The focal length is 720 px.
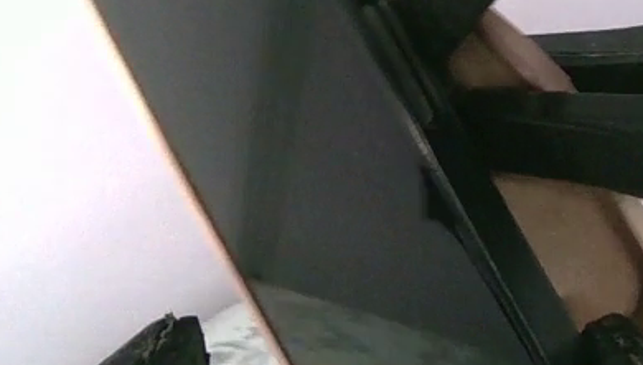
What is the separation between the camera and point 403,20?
8.5 centimetres

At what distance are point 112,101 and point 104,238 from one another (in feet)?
0.33

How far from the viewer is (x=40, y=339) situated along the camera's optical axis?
501 mm

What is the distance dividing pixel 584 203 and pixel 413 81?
2.8 centimetres

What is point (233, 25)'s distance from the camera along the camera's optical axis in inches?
3.96

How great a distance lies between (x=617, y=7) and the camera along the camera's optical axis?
466 mm

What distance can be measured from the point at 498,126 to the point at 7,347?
1.575 feet

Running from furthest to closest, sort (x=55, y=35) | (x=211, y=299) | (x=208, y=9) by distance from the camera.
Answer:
1. (x=211, y=299)
2. (x=55, y=35)
3. (x=208, y=9)

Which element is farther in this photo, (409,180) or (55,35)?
(55,35)

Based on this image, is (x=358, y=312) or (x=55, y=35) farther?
(x=55, y=35)

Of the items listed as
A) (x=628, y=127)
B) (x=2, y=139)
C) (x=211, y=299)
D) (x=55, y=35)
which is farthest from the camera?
(x=211, y=299)

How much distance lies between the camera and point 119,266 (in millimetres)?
482

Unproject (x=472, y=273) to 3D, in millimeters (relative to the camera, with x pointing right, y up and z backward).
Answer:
(19, -11, -88)

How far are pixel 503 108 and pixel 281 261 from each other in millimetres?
50

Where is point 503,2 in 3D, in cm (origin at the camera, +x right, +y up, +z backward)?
(11.7, 11.4, -43.9)

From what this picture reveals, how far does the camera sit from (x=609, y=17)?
470 millimetres

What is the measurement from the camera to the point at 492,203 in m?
0.09

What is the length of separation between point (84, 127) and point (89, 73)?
0.116 ft

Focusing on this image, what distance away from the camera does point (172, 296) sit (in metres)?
0.51

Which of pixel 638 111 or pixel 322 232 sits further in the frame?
pixel 322 232

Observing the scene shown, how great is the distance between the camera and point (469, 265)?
8.7 centimetres

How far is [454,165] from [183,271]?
1.418 ft

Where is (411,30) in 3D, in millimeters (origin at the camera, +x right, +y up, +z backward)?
(11, 18, -85)
